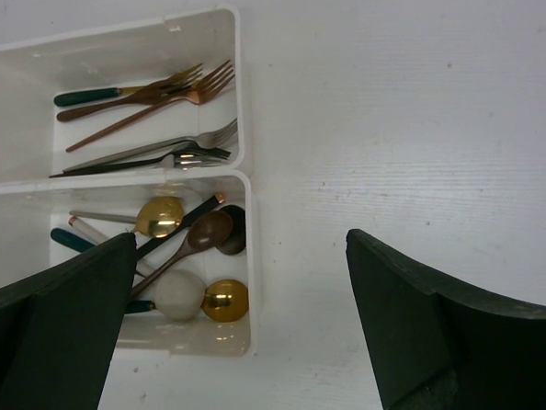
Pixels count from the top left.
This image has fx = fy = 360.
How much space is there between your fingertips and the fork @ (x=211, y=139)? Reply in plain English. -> The fork @ (x=211, y=139) sits 238mm from the gripper's fingertips.
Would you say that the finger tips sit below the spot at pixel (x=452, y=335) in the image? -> No.
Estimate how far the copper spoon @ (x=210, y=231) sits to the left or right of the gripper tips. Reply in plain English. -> Centering the tool tip on the copper spoon @ (x=210, y=231) calls for a sideways translation of 35mm to the left.
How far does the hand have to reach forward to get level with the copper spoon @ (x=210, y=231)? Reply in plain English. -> The forward offset of the copper spoon @ (x=210, y=231) from the gripper's fingertips along the approach axis is 109mm.
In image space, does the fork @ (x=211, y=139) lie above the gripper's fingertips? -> Yes.
